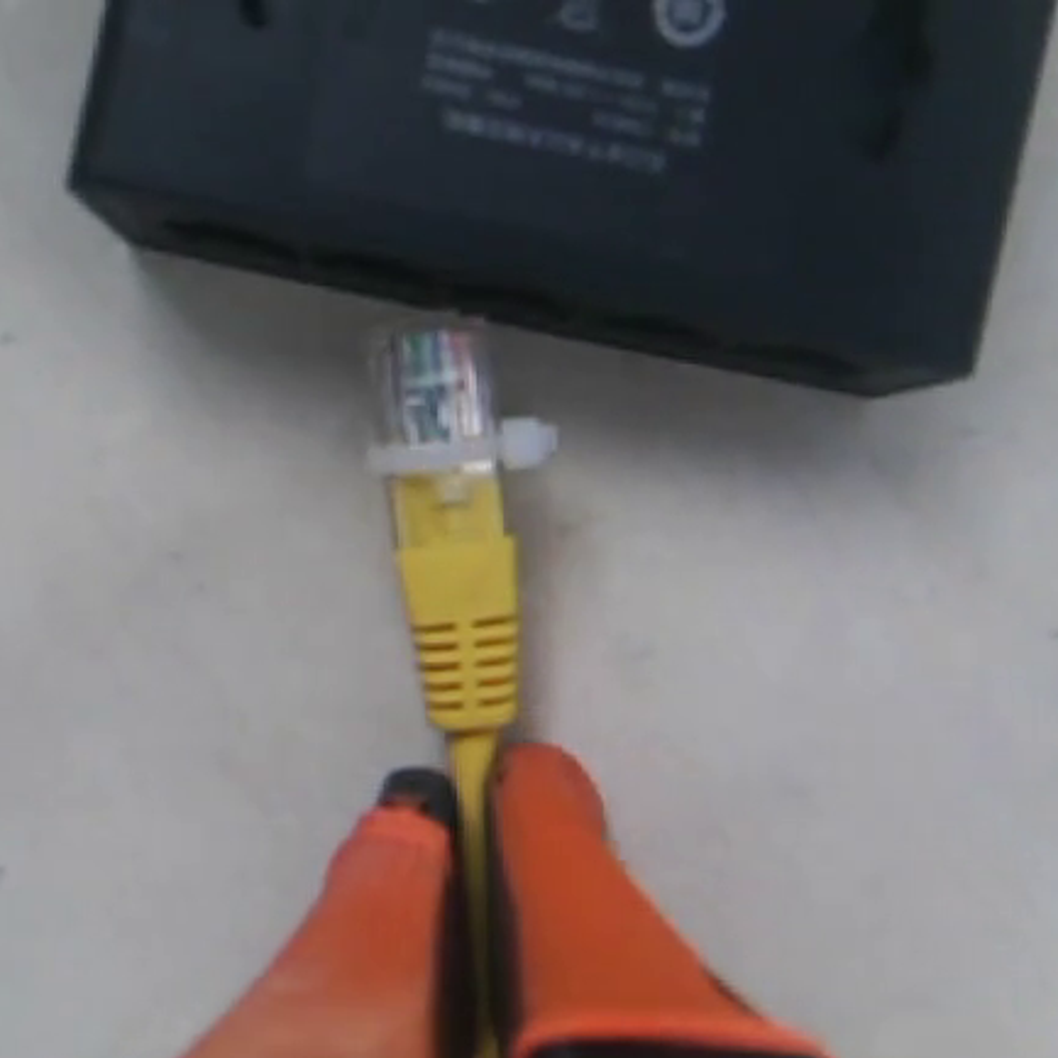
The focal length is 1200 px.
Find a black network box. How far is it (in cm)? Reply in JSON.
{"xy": [748, 184], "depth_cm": 10.2}
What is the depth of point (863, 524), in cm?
12.9
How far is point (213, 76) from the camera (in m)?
0.099
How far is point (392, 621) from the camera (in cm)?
12.7
